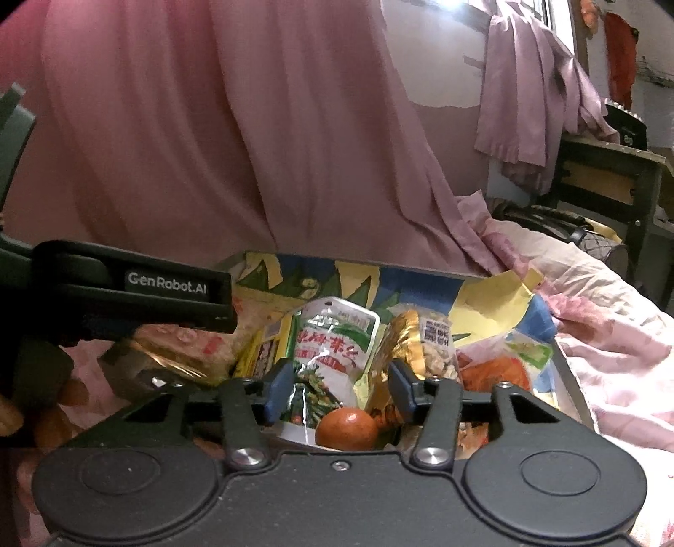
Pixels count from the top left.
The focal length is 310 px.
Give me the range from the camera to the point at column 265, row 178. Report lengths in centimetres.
44.1 centimetres

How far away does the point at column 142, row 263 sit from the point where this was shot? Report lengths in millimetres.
115 millimetres

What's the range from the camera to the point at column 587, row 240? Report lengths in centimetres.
40.8 centimetres

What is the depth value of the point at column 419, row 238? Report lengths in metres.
0.475 metres

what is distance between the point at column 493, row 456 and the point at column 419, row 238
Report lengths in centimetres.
44.7 centimetres

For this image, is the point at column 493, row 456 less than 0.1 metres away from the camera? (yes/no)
Yes

